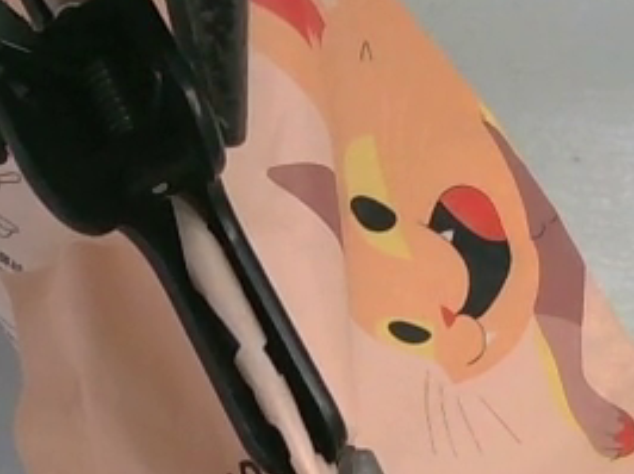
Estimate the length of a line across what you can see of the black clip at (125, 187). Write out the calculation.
True size ≈ 2.2 cm
Opposite edges: (63, 223), (220, 133)
Size in pixels = √((220 − 63)² + (223 − 133)²) = 181 px
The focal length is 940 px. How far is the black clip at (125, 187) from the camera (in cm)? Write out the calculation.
Depth = focal length × true size ÷ size in pixels = 940 × 2.2 ÷ 181 = 11.4 cm
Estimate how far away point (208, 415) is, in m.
0.15
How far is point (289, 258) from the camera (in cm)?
15.0
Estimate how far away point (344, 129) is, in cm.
18.4
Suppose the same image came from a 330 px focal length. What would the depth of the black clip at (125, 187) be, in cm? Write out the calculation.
Depth = focal length × true size ÷ size in pixels = 330 × 2.2 ÷ 181 = 4.0 cm
